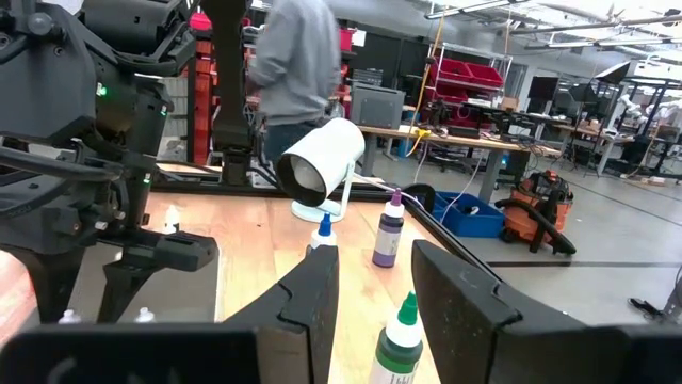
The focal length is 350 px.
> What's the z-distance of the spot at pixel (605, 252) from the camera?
~2.68 m
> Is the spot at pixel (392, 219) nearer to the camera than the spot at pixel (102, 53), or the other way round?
the spot at pixel (102, 53)
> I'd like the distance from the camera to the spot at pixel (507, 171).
~3.80 m
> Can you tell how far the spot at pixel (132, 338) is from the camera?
~0.03 m
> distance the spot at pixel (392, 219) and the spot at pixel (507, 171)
~3.76 m
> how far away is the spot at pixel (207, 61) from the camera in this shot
~2.14 m
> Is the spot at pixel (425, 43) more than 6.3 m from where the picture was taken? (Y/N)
N
